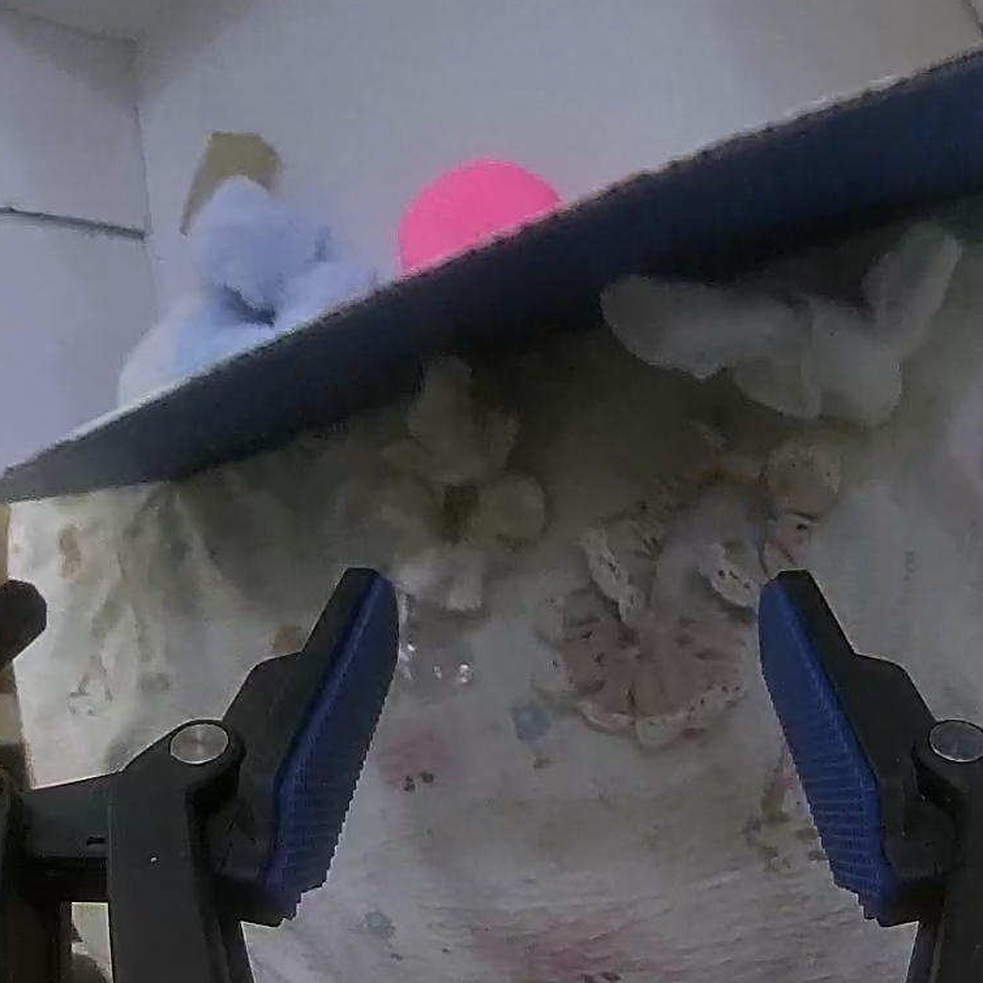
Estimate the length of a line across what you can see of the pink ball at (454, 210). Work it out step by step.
Physical size ≈ 3.9 cm
Edge pixels: (398, 236), (535, 175)
Size in pixels = √((535 - 398)² + (236 - 175)²) = 150 px
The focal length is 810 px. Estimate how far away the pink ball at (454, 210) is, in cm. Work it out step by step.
Depth = focal length × physical size / size in pixels = 810 × 3.9 / 150 = 21.1 cm
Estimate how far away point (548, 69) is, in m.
0.233
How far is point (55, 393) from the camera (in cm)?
25.7
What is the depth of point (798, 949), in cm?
15.2
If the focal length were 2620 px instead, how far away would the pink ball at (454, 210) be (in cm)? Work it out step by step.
Depth = focal length × physical size / size in pixels = 2620 × 3.9 / 150 = 68.1 cm
